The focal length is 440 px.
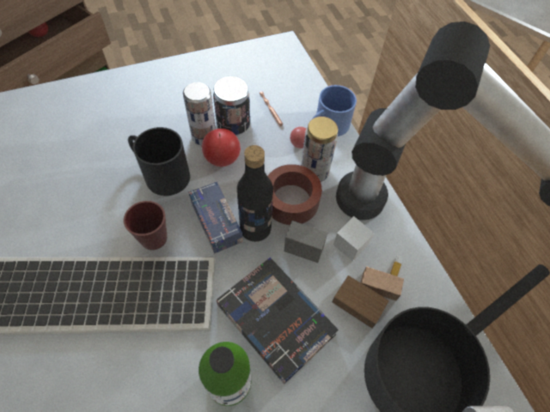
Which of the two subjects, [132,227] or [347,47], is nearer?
[132,227]

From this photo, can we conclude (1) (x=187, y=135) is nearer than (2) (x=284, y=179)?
No

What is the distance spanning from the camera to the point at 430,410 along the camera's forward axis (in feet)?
2.206

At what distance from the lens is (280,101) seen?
101.1 cm

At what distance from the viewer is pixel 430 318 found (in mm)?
694

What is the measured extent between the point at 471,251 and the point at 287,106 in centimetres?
69.0

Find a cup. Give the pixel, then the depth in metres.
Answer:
(147,222), 0.812 metres

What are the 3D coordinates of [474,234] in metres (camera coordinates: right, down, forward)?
(0.562, 0.081, 1.190)

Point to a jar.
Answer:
(320,146)

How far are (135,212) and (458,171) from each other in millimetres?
855

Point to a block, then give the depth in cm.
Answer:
(360, 301), 73.7 cm

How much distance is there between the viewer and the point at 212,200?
2.683 ft

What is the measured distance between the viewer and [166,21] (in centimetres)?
212.2

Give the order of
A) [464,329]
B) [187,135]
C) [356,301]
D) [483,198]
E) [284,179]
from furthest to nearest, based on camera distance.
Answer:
[483,198], [187,135], [284,179], [356,301], [464,329]

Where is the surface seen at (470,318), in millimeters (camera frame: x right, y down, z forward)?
(349, 202, 755)

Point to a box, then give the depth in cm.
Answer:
[382, 283], 75.4 cm

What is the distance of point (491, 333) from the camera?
4.130 feet

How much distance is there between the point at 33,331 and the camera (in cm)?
71.6

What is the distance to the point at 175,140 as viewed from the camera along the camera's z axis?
84.2cm

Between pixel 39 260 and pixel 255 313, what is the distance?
386 millimetres

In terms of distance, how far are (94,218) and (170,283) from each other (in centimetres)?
20.9
